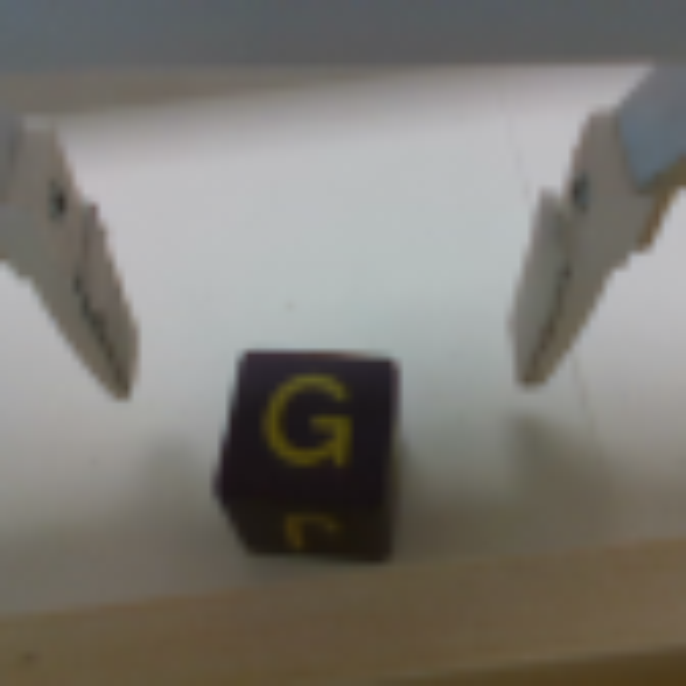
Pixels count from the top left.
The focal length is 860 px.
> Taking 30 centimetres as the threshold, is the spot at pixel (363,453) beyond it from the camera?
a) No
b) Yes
a
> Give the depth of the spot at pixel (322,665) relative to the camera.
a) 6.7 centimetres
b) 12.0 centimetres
b
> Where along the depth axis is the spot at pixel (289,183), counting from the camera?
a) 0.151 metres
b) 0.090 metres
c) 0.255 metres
c
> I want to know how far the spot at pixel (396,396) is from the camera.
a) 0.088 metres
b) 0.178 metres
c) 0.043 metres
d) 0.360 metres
b
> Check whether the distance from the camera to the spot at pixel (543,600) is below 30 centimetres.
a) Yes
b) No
a
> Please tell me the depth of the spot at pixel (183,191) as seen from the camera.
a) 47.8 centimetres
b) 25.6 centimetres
b
